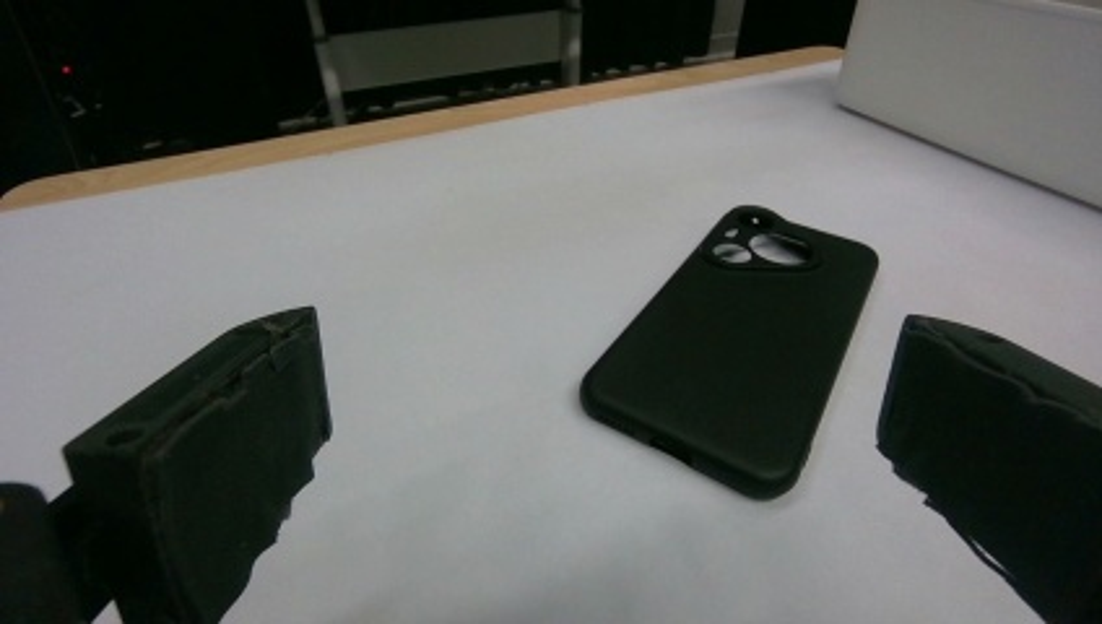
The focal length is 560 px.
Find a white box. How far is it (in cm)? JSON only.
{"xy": [973, 71], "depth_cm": 34.9}
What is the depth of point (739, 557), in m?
0.161
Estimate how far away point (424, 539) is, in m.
0.164
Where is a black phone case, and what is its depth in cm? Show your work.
Pixel: (710, 383)
Endpoints: (657, 296), (832, 383)
Apparent size = √((832 − 657)² + (383 − 296)²) = 195 px
True size ≈ 7.4 cm
Depth = focal length × true size / apparent size = 560 × 7.4 / 195 = 21.3 cm
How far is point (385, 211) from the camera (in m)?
0.311
